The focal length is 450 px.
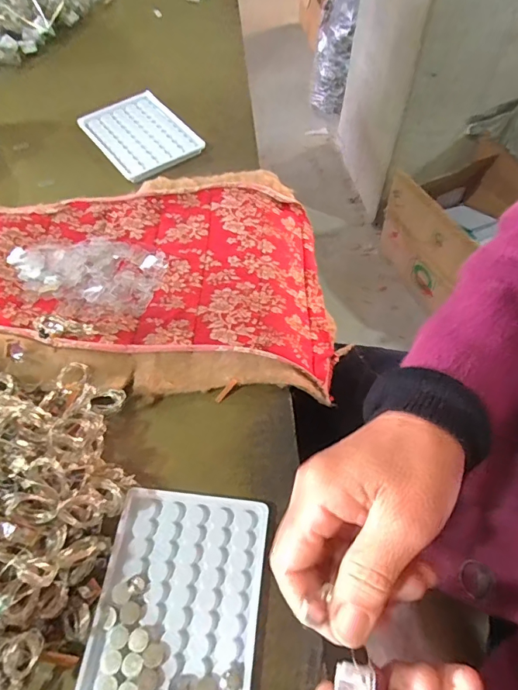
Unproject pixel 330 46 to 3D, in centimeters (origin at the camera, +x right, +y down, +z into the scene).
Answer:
(25.2, -104.6, 159.2)

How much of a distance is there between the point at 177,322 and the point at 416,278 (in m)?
0.97

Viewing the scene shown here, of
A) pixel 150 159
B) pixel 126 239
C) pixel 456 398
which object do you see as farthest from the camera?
pixel 150 159

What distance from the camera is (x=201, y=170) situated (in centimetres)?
48.7

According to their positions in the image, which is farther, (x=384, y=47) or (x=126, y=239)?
(x=384, y=47)

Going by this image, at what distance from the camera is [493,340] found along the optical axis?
26.0cm

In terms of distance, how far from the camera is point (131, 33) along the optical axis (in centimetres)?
64.8

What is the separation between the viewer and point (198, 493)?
303mm

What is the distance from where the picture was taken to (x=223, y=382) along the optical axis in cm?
34.2

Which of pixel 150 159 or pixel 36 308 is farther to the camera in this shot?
pixel 150 159

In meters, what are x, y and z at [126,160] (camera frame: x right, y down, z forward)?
(-0.142, -0.198, 0.488)

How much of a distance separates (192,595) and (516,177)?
46.05 inches

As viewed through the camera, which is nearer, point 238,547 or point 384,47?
point 238,547

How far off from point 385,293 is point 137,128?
0.91m

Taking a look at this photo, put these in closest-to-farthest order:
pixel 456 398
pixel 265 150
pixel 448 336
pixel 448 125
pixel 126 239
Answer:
1. pixel 456 398
2. pixel 448 336
3. pixel 126 239
4. pixel 448 125
5. pixel 265 150

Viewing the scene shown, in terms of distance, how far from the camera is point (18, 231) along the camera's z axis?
1.382 feet

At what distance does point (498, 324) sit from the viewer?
266 mm

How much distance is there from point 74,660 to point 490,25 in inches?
51.11

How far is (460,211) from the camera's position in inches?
51.58

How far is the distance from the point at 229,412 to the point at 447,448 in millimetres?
160

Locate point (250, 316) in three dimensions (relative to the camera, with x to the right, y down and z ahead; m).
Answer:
(-0.007, -0.023, 0.374)

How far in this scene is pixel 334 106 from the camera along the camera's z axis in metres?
1.67

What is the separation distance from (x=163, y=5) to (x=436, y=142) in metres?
0.77
